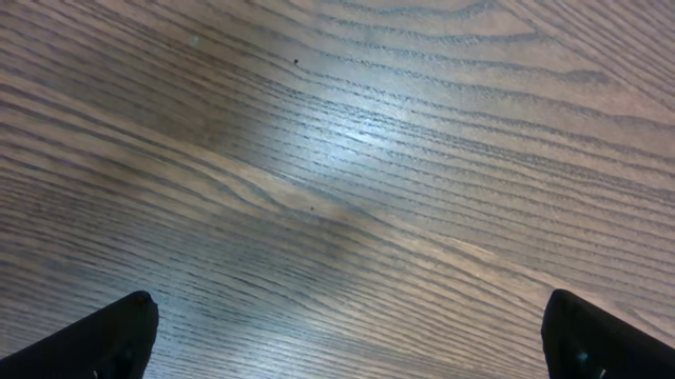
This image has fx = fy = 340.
What's the additional depth of point (619, 96) compared with point (168, 232)?
3.5 cm
How far is point (295, 284) from me, looking through this camera?
17.8 cm
What distance separates point (534, 160) from the camera?
19.2 cm
